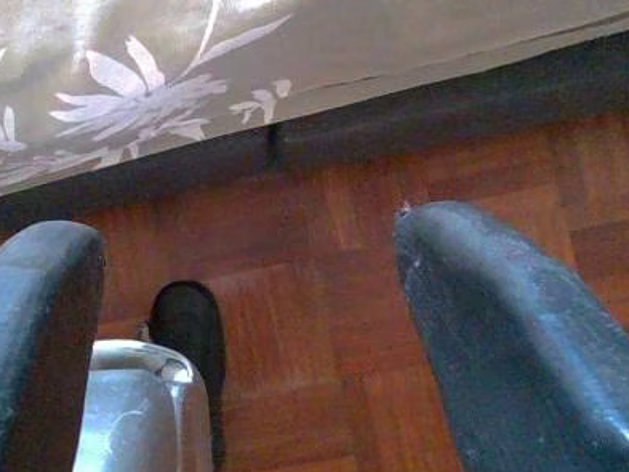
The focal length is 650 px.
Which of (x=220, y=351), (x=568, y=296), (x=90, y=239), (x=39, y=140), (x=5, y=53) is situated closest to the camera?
(x=568, y=296)

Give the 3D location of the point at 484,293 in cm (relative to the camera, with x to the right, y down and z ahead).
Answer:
(1.9, 0.7, 7.6)

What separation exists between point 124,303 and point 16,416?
0.649 m

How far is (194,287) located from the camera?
67.0cm

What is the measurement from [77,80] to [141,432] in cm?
15.1

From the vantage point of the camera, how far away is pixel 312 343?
0.689 m

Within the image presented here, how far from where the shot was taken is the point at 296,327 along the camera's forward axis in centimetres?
68.7

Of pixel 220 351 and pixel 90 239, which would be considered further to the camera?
pixel 220 351

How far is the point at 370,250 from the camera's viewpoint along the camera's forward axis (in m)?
0.687

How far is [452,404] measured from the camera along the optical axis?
8.8cm

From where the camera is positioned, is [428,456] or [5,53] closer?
[5,53]

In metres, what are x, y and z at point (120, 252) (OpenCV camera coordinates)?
(-0.210, 0.018, 0.675)

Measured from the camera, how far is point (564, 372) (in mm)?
63

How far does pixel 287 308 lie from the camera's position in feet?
2.249

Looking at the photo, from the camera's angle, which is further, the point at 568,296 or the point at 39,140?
the point at 39,140

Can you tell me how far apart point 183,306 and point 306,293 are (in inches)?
5.15

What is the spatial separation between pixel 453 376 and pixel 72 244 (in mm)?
54

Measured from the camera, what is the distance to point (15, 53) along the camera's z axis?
9.79 inches

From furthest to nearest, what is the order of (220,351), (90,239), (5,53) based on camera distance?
(220,351)
(5,53)
(90,239)

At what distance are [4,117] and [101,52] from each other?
0.057 meters

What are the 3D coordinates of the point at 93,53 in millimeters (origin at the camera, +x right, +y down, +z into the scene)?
(-92, -76, 258)

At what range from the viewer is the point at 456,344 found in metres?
0.084

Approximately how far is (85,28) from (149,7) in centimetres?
2.8
